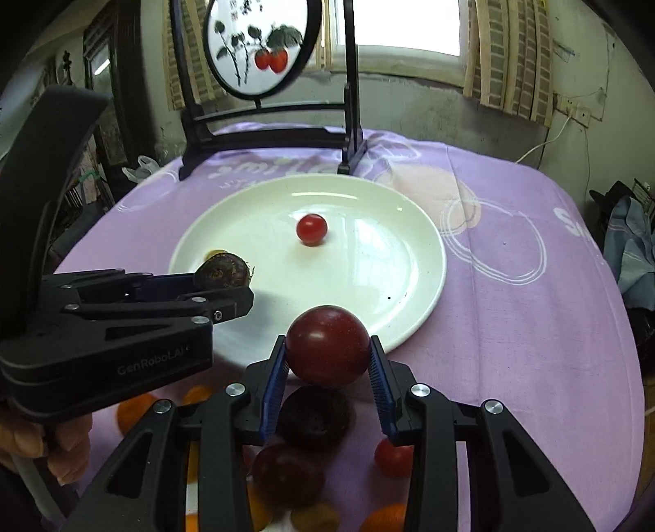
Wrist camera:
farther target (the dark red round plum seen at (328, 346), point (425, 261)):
Point (425, 261)
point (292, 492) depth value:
94 mm
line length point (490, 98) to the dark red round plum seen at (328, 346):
810 mm
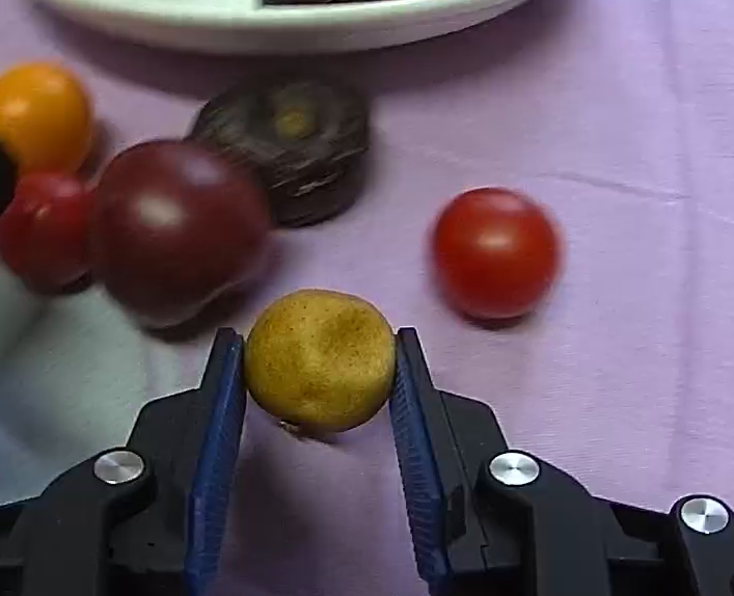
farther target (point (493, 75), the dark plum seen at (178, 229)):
Point (493, 75)
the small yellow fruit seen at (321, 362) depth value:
110 mm
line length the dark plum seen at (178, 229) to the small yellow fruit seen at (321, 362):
39 mm
